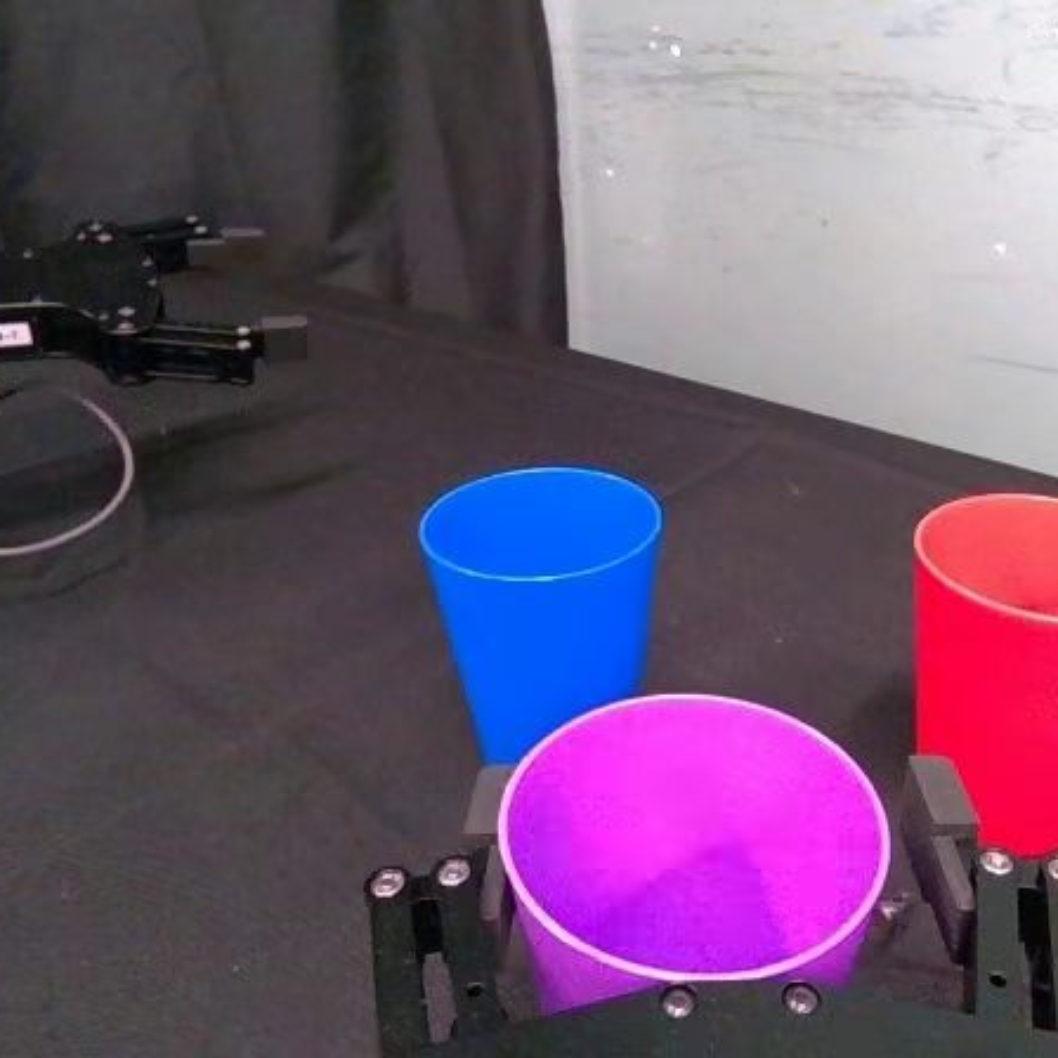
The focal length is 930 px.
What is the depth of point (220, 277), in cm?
83.6
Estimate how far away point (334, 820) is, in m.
0.261
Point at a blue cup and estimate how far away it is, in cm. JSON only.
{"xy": [539, 551], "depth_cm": 28.4}
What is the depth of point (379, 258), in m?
0.915
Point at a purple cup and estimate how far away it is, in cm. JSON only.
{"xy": [690, 839], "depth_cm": 18.8}
